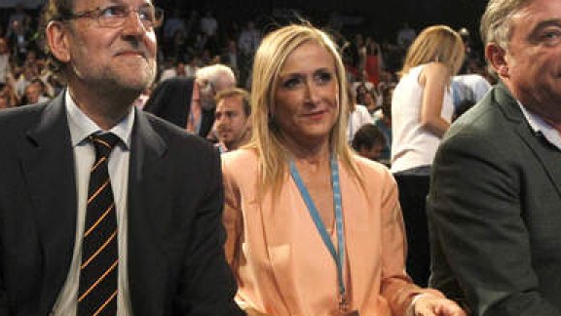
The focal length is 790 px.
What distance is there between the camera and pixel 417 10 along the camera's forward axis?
16.7 m

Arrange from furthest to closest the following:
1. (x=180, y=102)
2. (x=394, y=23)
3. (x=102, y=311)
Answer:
(x=394, y=23) > (x=180, y=102) > (x=102, y=311)

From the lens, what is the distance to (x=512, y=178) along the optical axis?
171 cm

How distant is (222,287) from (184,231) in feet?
0.44

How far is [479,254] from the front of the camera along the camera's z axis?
1659 millimetres

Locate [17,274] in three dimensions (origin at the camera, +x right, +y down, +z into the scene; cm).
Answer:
(-49, 22, 142)

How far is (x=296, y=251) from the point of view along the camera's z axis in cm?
178

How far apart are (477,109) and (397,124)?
2.11m

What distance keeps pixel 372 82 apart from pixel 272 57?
9.25m

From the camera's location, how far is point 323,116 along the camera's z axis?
75.5 inches

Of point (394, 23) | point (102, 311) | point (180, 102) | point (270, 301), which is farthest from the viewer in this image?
point (394, 23)

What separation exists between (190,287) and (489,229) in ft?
2.05

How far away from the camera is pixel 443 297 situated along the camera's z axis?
1.71 m

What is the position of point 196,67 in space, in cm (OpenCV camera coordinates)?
(-130, -138, 1220)

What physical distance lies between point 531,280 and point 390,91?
9287mm

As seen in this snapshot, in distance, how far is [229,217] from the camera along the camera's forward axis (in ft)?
6.04

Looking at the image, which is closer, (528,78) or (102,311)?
(102,311)

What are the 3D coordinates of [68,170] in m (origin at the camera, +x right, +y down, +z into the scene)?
(-0.41, 0.02, 1.49)

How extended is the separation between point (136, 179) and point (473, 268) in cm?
72

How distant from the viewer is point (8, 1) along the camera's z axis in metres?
14.2

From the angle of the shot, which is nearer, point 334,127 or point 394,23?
point 334,127

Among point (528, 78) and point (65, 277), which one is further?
point (528, 78)

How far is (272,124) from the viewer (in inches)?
77.6
